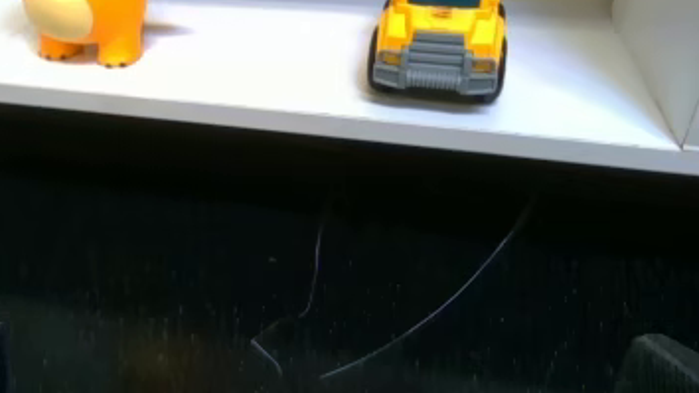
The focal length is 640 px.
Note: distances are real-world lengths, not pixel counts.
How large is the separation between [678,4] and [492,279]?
0.518 feet

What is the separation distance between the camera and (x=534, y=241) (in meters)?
0.375

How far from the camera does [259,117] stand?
30.8cm

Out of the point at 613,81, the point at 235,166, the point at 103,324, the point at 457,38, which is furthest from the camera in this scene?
the point at 235,166

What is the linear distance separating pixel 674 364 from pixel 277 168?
1.174 ft

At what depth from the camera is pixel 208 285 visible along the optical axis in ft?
1.094

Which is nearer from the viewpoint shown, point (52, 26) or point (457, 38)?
point (457, 38)

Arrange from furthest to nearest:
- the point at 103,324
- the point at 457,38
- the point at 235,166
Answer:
the point at 235,166, the point at 103,324, the point at 457,38

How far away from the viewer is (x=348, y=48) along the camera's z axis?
0.366 metres

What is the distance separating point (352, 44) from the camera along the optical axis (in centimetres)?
37.2

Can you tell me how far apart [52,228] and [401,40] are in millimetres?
233

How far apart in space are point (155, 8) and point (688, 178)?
0.364m

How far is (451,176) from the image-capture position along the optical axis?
1.393 ft

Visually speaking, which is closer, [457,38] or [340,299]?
[457,38]

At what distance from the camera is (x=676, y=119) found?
0.294m

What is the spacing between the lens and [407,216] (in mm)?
390

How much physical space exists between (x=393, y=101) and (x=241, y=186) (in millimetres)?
138

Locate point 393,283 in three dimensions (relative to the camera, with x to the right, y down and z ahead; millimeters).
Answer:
(22, 45, 342)

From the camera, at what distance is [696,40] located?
285 millimetres

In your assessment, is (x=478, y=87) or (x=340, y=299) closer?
(x=478, y=87)

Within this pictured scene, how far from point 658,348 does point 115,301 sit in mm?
286

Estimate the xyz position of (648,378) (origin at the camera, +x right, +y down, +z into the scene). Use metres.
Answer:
(0.038, 0.023, 0.087)

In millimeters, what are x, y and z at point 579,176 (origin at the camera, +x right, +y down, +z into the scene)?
(146, -13, 428)
